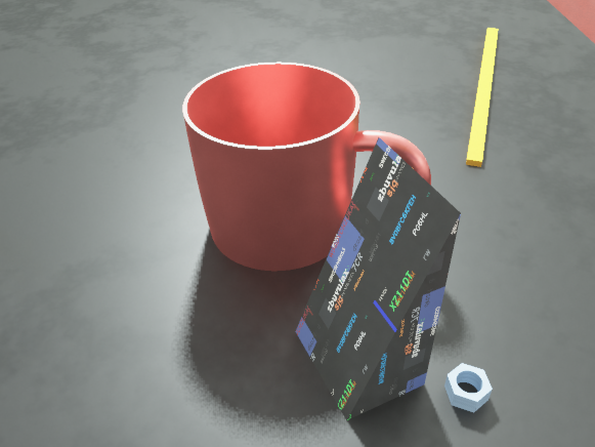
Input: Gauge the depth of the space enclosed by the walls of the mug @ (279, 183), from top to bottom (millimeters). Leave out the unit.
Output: 72
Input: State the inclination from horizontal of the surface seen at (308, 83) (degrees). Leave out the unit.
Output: 90
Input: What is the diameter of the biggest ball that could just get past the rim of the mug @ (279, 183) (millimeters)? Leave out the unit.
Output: 82
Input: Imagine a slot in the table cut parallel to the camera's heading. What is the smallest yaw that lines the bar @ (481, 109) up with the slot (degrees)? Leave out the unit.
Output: 19
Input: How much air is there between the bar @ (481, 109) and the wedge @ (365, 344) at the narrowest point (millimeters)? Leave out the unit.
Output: 140
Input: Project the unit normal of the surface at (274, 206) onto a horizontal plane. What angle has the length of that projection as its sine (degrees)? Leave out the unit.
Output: 88
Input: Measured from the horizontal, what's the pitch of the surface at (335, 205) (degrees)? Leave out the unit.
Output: 87
